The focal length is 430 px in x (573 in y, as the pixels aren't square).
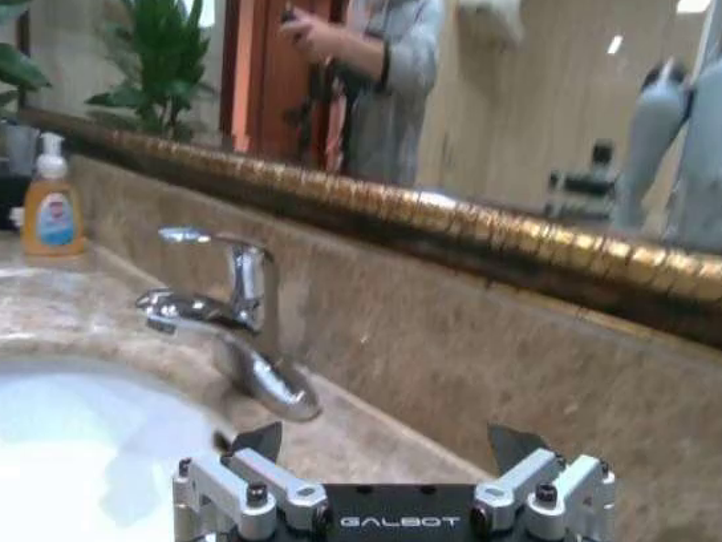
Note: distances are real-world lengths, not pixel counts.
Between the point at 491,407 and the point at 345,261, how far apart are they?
193 mm

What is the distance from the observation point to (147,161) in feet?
2.427

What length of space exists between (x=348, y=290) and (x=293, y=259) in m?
0.089

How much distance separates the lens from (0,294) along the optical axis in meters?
0.591

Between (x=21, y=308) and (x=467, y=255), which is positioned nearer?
(x=467, y=255)

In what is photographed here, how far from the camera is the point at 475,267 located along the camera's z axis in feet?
1.270

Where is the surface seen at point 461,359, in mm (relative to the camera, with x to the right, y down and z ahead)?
(93, 62, 398)

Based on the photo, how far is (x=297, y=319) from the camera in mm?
525

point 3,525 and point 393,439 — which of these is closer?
point 3,525

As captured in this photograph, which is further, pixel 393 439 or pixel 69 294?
pixel 69 294

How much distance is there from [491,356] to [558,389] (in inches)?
2.28

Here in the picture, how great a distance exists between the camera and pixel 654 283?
29.8 centimetres

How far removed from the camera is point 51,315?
55.3cm

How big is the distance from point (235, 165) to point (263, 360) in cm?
23.7

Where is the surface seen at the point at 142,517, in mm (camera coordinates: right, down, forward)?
(-152, 129, 295)

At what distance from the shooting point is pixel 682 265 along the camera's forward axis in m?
0.286

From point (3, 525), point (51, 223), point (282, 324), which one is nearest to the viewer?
point (3, 525)

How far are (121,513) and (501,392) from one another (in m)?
0.305

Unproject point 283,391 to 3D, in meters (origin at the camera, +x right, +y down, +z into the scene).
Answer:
(-0.078, 0.091, 0.432)

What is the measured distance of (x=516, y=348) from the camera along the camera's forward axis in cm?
36.6

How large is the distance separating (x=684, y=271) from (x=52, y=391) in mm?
540

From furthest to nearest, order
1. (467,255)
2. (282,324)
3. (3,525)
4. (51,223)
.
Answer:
(51,223)
(282,324)
(467,255)
(3,525)

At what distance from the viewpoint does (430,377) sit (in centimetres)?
41.7
